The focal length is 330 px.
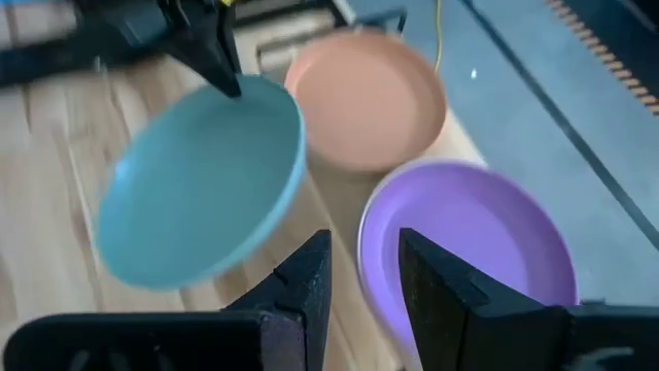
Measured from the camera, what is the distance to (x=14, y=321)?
0.411 m

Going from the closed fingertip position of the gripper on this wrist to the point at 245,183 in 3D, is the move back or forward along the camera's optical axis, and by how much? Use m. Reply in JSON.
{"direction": "forward", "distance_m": 0.144}

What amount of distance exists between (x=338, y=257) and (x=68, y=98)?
1.638ft

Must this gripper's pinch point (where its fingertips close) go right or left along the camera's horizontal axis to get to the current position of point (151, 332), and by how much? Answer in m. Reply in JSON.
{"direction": "left", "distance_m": 0.030}

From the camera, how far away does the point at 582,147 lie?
66.08 inches

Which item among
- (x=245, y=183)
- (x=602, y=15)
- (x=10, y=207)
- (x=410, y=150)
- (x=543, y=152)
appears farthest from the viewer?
(x=602, y=15)

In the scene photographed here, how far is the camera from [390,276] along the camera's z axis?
0.301 m

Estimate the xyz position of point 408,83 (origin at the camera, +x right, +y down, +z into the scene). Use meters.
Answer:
(0.090, -0.127, 0.415)

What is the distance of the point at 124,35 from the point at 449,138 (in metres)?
0.340

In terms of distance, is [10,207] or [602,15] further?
[602,15]

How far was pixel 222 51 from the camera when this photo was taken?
11.04 inches

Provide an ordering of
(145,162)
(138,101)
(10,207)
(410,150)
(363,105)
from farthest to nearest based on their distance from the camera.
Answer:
(138,101) > (10,207) > (363,105) > (410,150) > (145,162)

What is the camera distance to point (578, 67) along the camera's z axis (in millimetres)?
1878

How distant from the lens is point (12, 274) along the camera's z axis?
16.92 inches

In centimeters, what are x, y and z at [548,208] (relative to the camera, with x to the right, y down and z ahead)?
(97.8, 10.5, 152.6)

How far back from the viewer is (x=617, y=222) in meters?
1.539

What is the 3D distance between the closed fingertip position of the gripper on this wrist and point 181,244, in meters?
0.182

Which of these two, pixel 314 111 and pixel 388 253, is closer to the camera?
pixel 388 253

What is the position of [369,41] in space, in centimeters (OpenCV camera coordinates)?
(4.1, -17.9, 41.3)

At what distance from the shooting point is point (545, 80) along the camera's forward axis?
1818mm

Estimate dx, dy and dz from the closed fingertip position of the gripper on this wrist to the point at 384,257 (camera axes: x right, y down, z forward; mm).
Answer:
(35, 47, 201)

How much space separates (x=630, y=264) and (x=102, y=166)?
1956mm

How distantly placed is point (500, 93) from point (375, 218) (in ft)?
5.704

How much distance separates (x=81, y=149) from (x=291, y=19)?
428 mm

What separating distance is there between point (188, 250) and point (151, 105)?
404 mm

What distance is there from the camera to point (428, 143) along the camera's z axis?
0.364 metres

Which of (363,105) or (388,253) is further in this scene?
(363,105)
